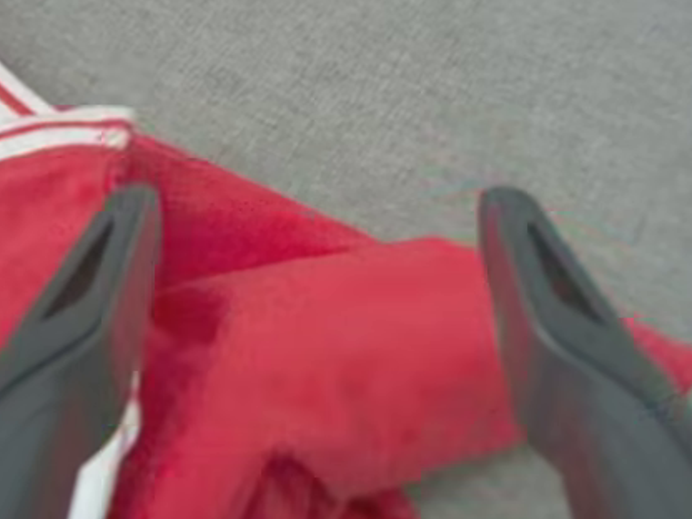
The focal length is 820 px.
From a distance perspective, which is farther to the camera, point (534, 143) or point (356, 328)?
point (534, 143)

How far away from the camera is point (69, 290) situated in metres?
0.088

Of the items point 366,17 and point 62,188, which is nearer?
point 62,188

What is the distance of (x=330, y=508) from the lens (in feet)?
0.647

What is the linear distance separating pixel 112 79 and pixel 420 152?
0.102 meters

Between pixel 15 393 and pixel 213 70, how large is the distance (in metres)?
0.199

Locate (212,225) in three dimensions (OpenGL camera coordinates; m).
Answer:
(-0.036, 0.009, -0.216)

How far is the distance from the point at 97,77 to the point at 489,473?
169 mm

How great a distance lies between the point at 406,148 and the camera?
249mm

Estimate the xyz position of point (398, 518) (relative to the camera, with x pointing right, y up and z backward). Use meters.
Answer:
(0.012, -0.062, -0.207)

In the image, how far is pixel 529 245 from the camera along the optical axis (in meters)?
0.097

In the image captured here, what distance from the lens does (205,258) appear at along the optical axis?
0.215 metres

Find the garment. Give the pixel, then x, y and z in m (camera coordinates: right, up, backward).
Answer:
(281, 373), at (-0.015, -0.026, -0.190)

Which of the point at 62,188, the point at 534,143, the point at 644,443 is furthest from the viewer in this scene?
the point at 534,143

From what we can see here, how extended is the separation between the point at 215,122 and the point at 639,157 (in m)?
0.132

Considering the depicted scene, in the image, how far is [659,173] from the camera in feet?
0.819

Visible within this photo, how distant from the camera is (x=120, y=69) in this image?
259 millimetres

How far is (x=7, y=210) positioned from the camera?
185mm
